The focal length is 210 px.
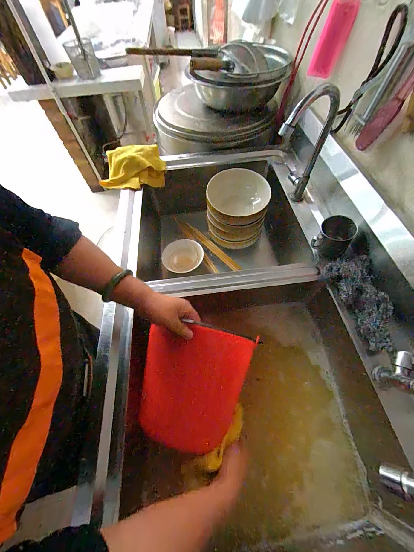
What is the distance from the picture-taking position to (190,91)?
104.3cm

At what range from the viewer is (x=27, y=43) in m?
1.157

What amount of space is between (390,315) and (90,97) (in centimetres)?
216.1

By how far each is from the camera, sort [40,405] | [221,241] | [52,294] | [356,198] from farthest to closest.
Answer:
[221,241] → [356,198] → [52,294] → [40,405]

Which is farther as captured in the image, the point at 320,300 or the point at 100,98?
the point at 100,98

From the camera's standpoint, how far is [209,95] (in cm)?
82.3

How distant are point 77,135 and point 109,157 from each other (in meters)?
1.319

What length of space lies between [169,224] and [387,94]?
656 millimetres

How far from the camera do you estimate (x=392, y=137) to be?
0.408 meters

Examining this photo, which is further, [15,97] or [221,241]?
[15,97]

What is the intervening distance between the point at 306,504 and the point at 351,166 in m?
0.767

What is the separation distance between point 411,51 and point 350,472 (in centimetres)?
80.7

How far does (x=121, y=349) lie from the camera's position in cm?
44.3

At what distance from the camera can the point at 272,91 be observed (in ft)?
2.579

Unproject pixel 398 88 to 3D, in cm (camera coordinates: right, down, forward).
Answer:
(35.6, -34.9, 38.7)

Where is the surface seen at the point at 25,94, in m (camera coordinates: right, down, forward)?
(-1.183, -1.183, 1.371)

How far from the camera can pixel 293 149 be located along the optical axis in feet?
2.461

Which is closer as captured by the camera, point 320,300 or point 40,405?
point 40,405

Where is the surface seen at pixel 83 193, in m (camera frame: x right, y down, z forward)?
(-1.091, -0.735, 1.865)

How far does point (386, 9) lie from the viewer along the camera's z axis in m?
0.417

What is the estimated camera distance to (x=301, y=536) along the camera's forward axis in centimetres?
39.2

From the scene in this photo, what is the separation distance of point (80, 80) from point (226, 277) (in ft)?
5.933

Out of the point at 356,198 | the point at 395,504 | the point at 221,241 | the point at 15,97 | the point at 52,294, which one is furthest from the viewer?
the point at 15,97
